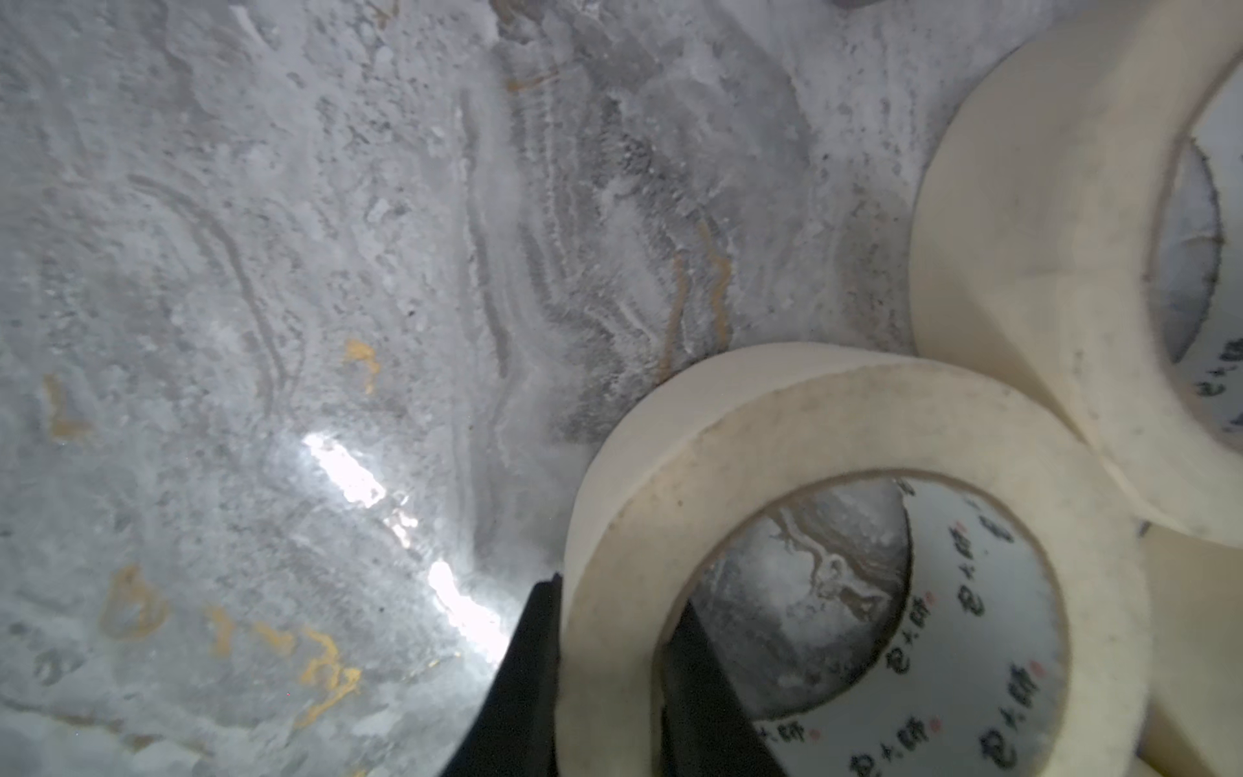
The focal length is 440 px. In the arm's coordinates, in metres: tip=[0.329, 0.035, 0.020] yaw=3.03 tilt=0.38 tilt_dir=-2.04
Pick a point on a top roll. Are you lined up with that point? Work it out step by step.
Top roll: pixel (1042, 198)
Going straight down, the gripper lands at: (612, 611)
Gap right in the image ≈ 0.079 m
Gap up in the image ≈ 0.081 m
Image right, in the arm's axes = (cos(yaw), sin(yaw)) = (cos(3.03), sin(3.03)) = (-0.994, 0.111)
Image up, in the arm's axes = (-sin(yaw), cos(yaw)) = (-0.111, -0.994)
Move = gap right × image right + gap up × image up = 0.079 × (-0.994, 0.111) + 0.081 × (-0.111, -0.994) = (-0.088, -0.072) m
New position = tip + move = (0.329, 0.035) + (-0.088, -0.072) = (0.241, -0.037) m
Distance to move = √((-0.088)² + (-0.072)²) = 0.114 m
Lined up (within 0.02 m)? 0.114 ≥ 0.02, so no
